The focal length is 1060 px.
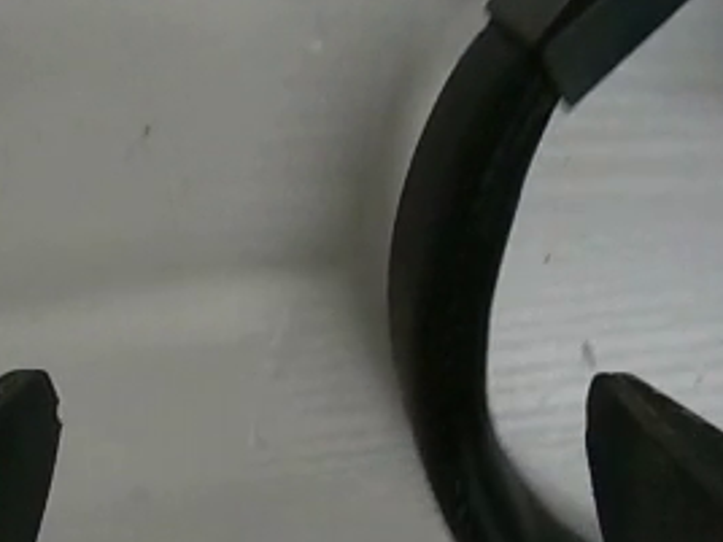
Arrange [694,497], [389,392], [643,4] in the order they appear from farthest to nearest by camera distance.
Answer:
[389,392] > [643,4] > [694,497]

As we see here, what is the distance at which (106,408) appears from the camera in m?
0.20

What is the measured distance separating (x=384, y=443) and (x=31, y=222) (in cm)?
8.0

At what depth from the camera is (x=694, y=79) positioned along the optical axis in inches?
7.74

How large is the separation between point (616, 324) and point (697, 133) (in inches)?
1.59

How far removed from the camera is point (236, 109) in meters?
0.19

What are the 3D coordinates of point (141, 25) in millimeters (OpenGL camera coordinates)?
(-37, 42, -180)

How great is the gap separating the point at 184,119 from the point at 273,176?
0.061ft

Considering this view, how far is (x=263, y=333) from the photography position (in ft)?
0.65

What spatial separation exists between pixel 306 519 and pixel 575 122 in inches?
3.71

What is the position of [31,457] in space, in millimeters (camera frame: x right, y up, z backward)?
(-43, -24, -136)

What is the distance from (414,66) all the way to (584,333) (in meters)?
0.06

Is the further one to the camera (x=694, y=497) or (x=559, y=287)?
(x=559, y=287)

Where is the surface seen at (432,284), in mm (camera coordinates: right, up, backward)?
(11, -2, -165)

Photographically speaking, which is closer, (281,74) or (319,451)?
(281,74)

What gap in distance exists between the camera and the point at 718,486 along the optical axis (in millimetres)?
97

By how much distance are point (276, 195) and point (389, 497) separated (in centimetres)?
6.7

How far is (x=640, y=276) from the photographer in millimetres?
207

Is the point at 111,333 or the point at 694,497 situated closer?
the point at 694,497

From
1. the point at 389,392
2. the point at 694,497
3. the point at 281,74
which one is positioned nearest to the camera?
the point at 694,497

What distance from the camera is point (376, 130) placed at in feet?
0.63

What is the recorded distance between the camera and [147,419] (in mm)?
201

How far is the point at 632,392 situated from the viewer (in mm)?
132
